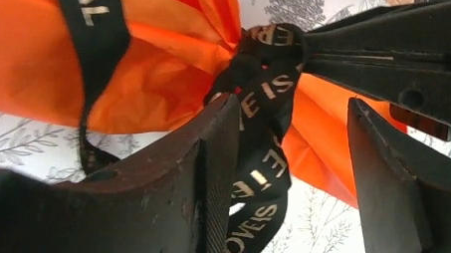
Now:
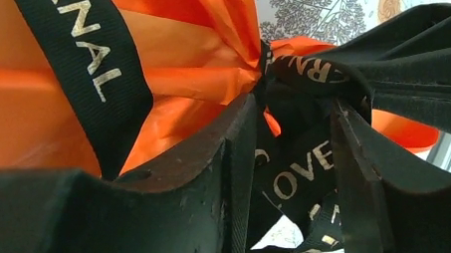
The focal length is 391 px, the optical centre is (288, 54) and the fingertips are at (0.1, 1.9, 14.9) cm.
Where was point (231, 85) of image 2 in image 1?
[209, 56]
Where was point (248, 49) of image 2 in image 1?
[229, 31]
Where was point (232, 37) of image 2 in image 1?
[213, 17]
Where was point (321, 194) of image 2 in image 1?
[258, 135]
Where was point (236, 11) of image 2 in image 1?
out of view
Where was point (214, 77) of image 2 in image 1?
[193, 43]
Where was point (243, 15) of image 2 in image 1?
[226, 1]
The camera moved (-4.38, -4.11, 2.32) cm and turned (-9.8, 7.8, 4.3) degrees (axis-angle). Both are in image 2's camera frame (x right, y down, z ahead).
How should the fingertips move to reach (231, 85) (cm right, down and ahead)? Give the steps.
Same point in image 1: (209, 56)
Lens distortion: small
Corrected for the turn = (209, 56) rotated by (9.8, -7.8, -4.3) degrees = (148, -4)
Disparity in y = -4 - 85 = -89 px
Pixels from centre = -4 - 54 = -58 px
Depth = (focal length * move down - pixels from centre * move ahead) / disparity = (391 * (-4.11) - (-58) * 2.32) / (-89) = (-1607.01 - (-134.56)) / (-89) = -1472.45 / (-89) = 16.5 cm
Right of the camera = (x - centre x) * depth / focal length = (231 - 288) * 16.5 / 391 = -2.4 cm
Down from the camera = (y - centre y) * depth / focal length = (85 - 54) * 16.5 / 391 = 1.3 cm
From the fingertips = (right, down, depth) - fingertips = (-2.4, 1.3, 16.5) - (0.1, 1.9, 14.9) = (-2.5, -0.6, 1.6) cm
Would the fingertips close on that exact spot? maybe
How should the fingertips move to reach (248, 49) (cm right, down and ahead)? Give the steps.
Same point in image 1: (229, 31)
Lens distortion: small
Corrected for the turn = (229, 31) rotated by (9.8, -7.8, -4.3) degrees = (167, -32)
Disparity in x = 167 - 248 = -81 px
Pixels from centre = 167 - 288 = -121 px
Depth = (focal length * move right - pixels from centre * move ahead) / disparity = (391 * (-4.38) - (-121) * 2.32) / (-81) = (-1712.58 - (-280.72)) / (-81) = -1431.86 / (-81) = 17.7 cm
Right of the camera = (x - centre x) * depth / focal length = (248 - 288) * 17.7 / 391 = -1.8 cm
Down from the camera = (y - centre y) * depth / focal length = (49 - 54) * 17.7 / 391 = -0.2 cm
From the fingertips = (right, down, depth) - fingertips = (-1.8, -0.2, 17.7) - (0.1, 1.9, 14.9) = (-1.9, -2.1, 2.8) cm
Would the fingertips close on that exact spot? no
